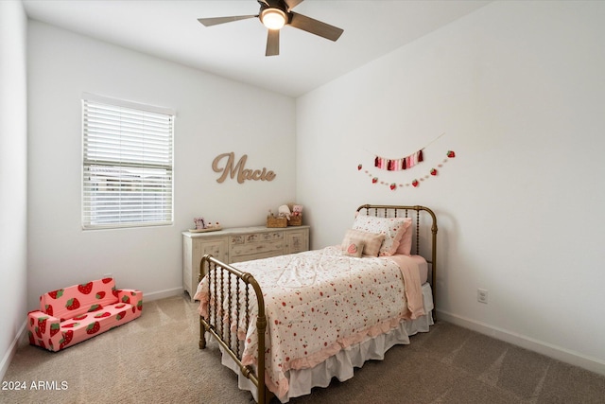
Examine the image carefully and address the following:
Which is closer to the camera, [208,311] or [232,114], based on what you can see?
[208,311]

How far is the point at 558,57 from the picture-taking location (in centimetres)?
215

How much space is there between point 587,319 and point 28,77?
525cm

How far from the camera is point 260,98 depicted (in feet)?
14.1

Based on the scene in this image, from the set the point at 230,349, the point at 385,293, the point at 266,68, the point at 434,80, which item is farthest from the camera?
the point at 266,68

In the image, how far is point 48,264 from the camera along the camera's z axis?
2779mm

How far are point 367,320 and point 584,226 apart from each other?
5.78ft

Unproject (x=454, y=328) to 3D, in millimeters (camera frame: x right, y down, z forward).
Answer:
(1470, 1227, 2652)

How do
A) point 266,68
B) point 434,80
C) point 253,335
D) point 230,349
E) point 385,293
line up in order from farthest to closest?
point 266,68
point 434,80
point 385,293
point 230,349
point 253,335

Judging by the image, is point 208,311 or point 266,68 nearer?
point 208,311

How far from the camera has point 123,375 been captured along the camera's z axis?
1.97 m

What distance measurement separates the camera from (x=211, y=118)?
3.82 m

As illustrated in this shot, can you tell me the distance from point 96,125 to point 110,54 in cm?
82

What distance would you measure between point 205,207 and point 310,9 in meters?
2.64

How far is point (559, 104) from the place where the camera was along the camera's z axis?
214 cm

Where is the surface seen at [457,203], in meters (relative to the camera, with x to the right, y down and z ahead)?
(1.54, 0.02, 2.73)

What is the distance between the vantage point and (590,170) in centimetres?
202

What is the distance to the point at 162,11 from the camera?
2529mm

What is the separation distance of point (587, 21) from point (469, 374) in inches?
107

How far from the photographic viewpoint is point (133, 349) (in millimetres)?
2297

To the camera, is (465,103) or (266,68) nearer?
(465,103)

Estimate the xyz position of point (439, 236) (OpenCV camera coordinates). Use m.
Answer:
(1.43, 0.36, 2.87)

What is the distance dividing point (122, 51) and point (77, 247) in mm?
2253
